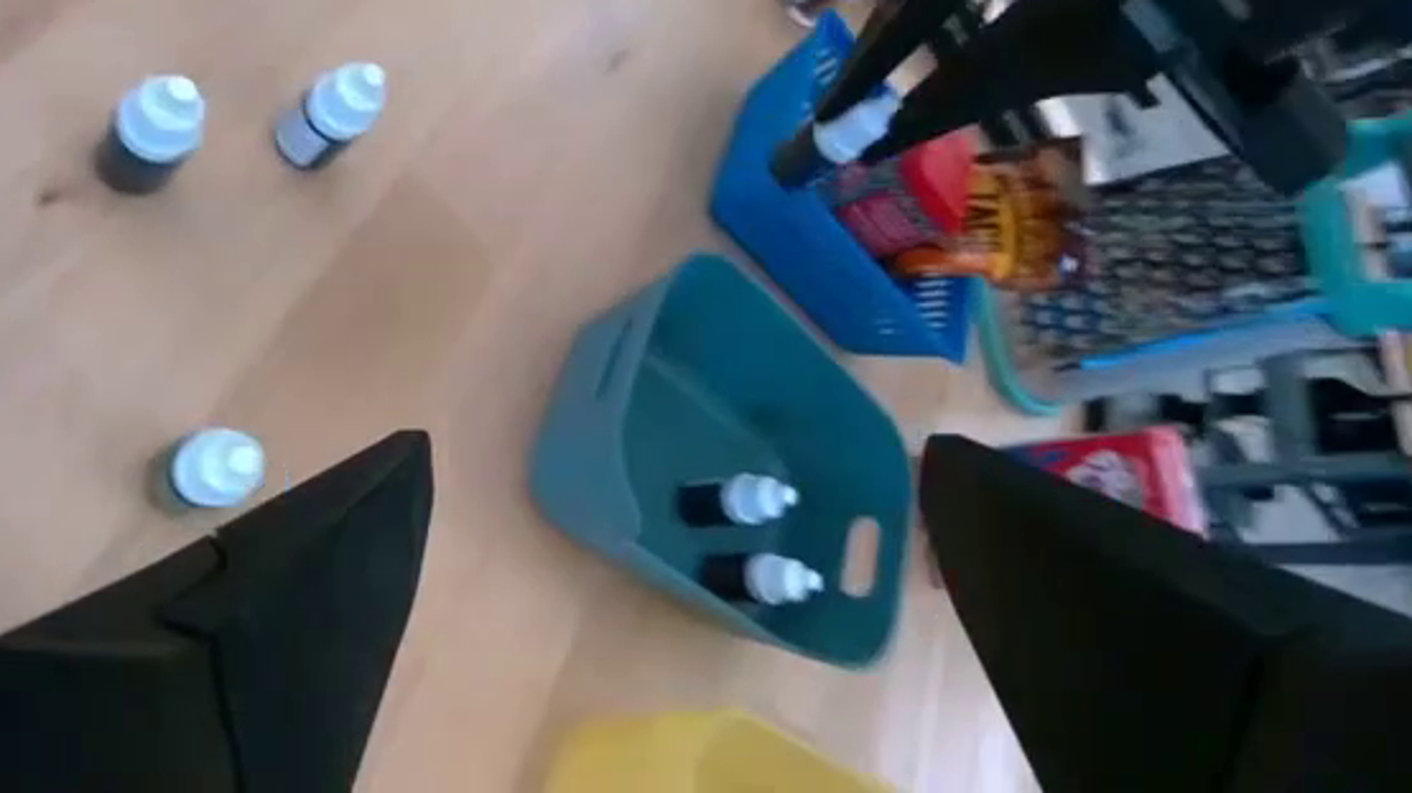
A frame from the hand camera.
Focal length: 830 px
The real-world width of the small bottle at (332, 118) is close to 0.7 in.
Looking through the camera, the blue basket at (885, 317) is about 15.5 in away.
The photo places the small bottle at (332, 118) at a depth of 9.2 in.
